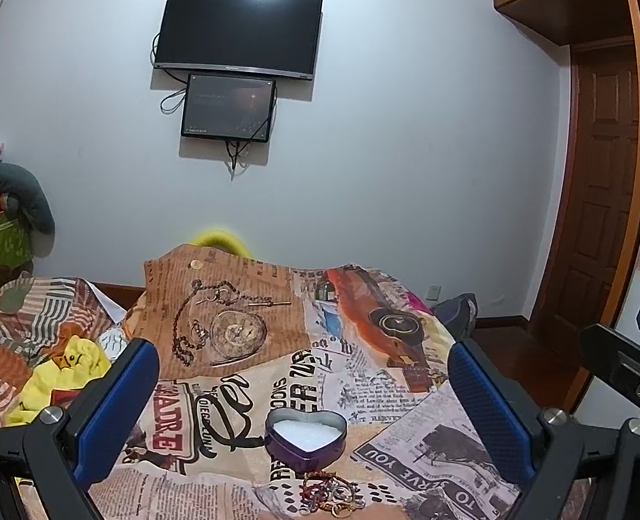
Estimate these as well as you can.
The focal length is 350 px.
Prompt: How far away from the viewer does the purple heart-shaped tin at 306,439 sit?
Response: 0.38 m.

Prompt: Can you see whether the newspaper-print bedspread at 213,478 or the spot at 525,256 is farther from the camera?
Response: The spot at 525,256.

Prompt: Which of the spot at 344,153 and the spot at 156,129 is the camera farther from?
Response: The spot at 344,153.

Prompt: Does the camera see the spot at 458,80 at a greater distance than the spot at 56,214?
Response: Yes.

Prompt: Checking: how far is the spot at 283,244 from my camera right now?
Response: 1.68 m.

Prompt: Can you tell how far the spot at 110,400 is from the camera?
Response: 0.08 m.

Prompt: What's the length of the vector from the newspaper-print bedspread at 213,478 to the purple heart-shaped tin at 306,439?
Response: 0.12 m.

